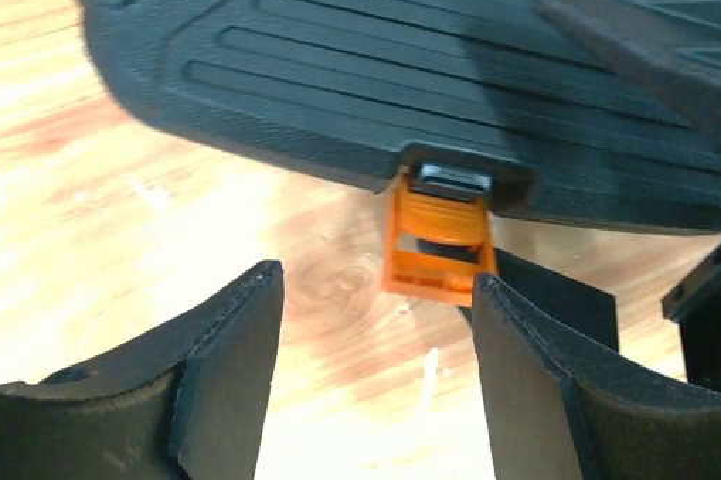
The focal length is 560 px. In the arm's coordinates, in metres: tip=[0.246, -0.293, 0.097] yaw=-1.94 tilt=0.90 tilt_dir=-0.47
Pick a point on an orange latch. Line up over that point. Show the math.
Orange latch: pixel (428, 218)
Going straight down, the gripper lands at: (355, 260)
Error right in the image: about 0.021 m
Error up in the image: about 0.018 m
Image right, in the arm's axes = (cos(yaw), sin(yaw)) = (cos(-1.94), sin(-1.94)) = (-0.361, -0.933)
Image up, in the arm's axes = (-sin(yaw), cos(yaw)) = (0.933, -0.361)
Move = error right * image right + error up * image up = 0.021 * (-0.361, -0.933) + 0.018 * (0.933, -0.361) = (0.009, -0.026) m
New position = tip + move = (0.246, -0.293) + (0.009, -0.026) = (0.255, -0.319) m
Distance to move = sqrt(0.009^2 + (-0.026)^2) = 0.028 m
Lined up before the move (within 0.02 m)? 0.028 >= 0.02, so no
